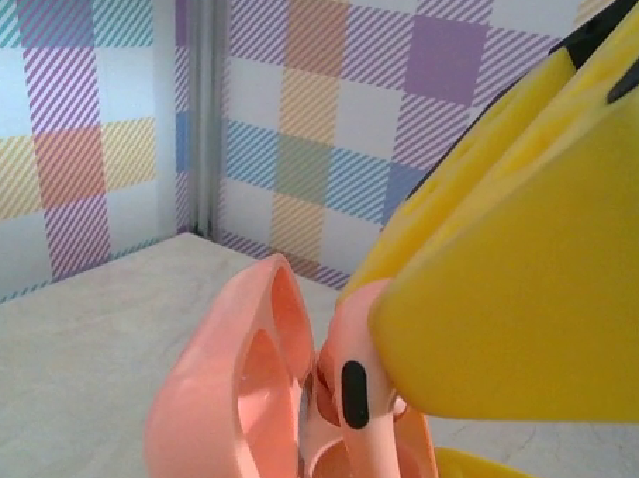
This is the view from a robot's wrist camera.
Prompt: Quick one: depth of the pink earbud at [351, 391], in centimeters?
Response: around 6.2 cm

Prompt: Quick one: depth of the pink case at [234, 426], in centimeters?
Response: around 5.1 cm

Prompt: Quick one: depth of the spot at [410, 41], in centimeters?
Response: around 66.4 cm

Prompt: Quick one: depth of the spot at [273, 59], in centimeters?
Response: around 76.7 cm

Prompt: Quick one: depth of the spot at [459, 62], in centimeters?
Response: around 64.0 cm

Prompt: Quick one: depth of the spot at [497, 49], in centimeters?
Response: around 61.5 cm

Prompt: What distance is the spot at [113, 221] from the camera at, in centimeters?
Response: around 75.8 cm

